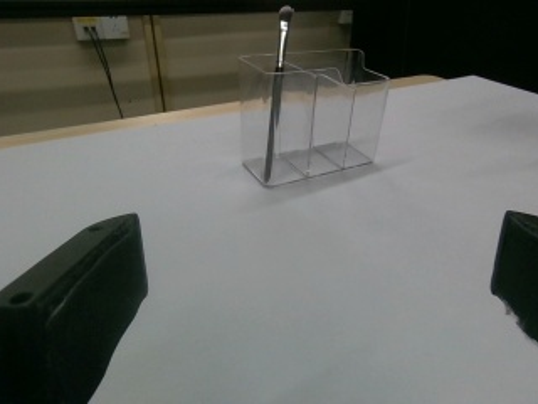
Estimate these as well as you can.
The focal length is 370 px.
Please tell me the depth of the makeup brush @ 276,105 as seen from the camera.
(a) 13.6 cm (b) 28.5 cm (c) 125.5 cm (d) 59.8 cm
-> (b) 28.5 cm
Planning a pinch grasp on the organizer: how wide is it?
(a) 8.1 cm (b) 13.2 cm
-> (b) 13.2 cm
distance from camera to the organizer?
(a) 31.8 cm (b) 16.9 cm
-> (a) 31.8 cm
